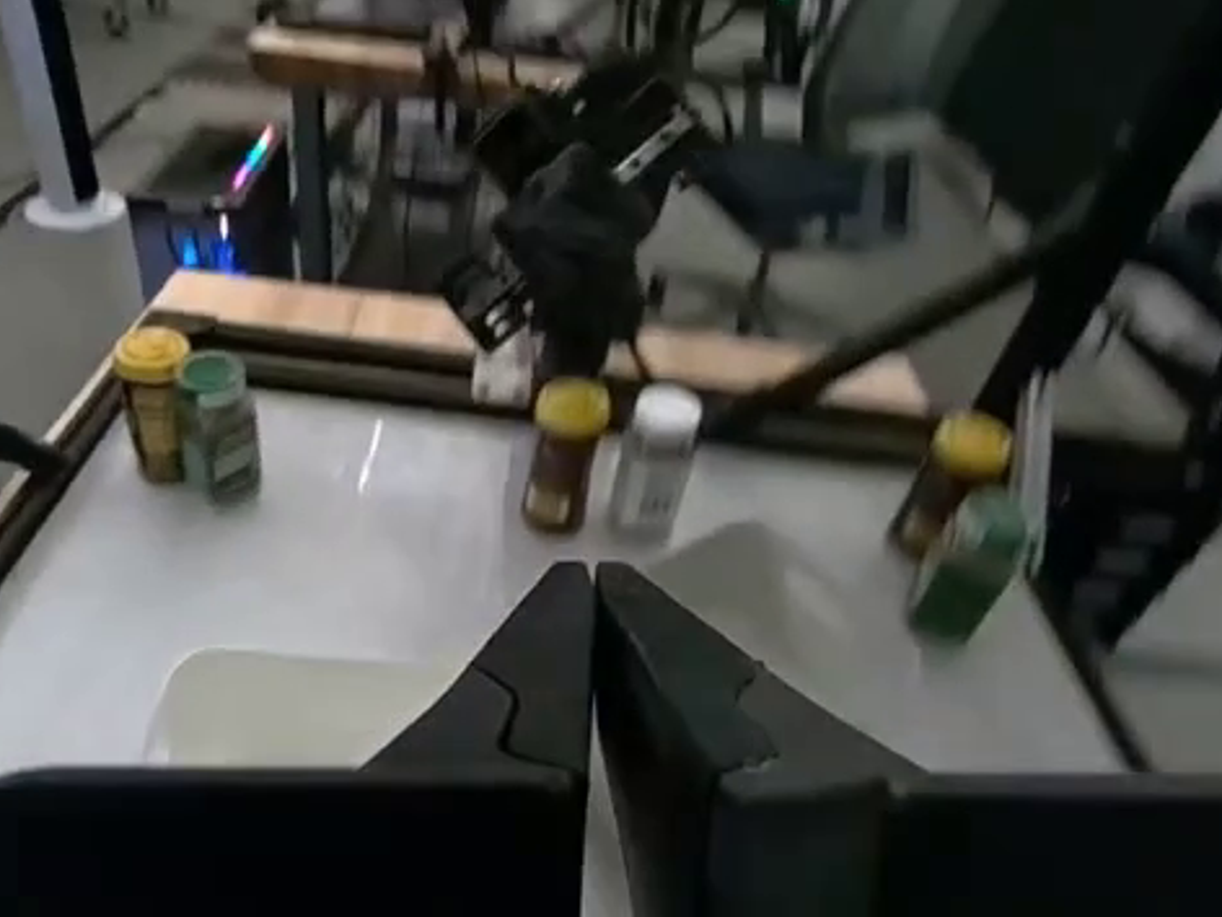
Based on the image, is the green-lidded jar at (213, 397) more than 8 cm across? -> no
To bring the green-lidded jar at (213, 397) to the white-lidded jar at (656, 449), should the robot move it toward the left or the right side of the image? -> right
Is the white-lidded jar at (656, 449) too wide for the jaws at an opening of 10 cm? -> no
